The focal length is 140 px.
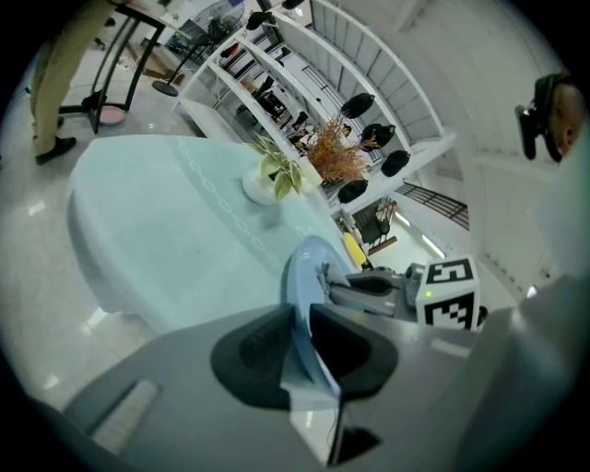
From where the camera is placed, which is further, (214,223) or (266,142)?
(266,142)

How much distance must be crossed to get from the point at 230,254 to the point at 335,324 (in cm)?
9.9

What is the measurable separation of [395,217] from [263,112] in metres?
5.727

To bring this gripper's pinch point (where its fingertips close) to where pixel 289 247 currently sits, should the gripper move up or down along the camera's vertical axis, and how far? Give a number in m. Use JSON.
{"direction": "up", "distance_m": 0.034}

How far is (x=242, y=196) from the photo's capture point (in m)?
0.172

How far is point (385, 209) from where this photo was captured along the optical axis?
469.9 centimetres

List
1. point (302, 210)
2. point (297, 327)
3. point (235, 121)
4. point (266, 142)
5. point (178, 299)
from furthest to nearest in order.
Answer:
point (235, 121), point (302, 210), point (266, 142), point (297, 327), point (178, 299)

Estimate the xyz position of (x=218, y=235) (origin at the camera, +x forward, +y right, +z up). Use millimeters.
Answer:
(114, -71, -1)

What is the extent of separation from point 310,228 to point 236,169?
0.204 metres

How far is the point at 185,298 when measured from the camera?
6.9 cm

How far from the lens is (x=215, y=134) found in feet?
3.444

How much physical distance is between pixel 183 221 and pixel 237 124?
78.26 inches

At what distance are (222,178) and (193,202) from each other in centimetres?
6.3

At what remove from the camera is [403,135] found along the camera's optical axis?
2.596 ft

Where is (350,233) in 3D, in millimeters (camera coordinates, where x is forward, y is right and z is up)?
(1211, 478, 11)

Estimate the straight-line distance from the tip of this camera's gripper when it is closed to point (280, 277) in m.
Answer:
0.053

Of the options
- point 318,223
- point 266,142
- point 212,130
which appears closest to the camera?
point 266,142

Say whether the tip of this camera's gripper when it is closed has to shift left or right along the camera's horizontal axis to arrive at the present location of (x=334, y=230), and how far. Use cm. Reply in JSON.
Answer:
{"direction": "right", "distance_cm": 14.2}

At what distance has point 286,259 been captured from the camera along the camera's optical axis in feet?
0.602

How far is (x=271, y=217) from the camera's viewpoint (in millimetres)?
208

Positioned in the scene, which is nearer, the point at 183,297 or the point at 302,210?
the point at 183,297

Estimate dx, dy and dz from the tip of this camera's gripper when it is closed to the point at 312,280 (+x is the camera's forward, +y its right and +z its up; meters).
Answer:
(0.087, 0.014, -0.014)

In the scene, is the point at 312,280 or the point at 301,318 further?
the point at 312,280

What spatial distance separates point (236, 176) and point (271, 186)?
6.3 centimetres

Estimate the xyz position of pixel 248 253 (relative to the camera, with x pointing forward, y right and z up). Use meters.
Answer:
(0.134, -0.050, -0.019)

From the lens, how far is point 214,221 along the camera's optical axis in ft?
0.384

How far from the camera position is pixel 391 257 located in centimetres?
406.6
